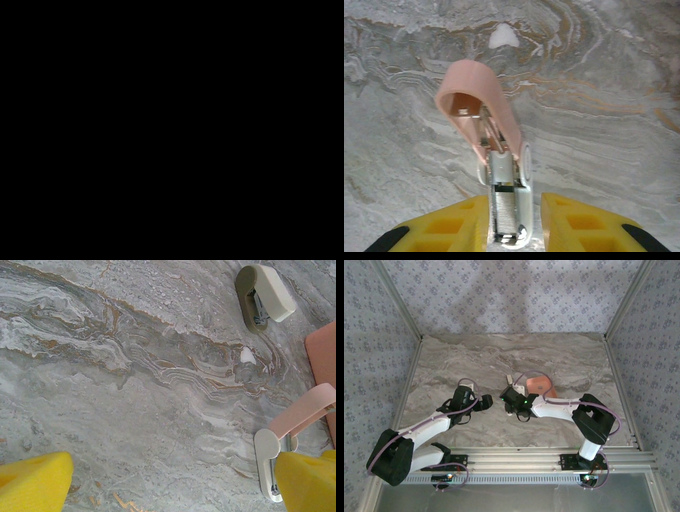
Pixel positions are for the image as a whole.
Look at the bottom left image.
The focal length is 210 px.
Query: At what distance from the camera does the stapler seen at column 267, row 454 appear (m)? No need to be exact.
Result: 0.18
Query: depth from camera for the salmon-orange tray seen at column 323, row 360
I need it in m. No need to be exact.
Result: 0.24
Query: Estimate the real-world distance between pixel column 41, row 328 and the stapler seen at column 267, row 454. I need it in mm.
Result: 202
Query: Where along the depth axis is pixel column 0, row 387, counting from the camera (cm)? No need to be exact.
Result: 12
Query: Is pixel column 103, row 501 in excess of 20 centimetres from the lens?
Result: no
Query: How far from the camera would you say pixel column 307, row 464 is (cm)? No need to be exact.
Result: 8
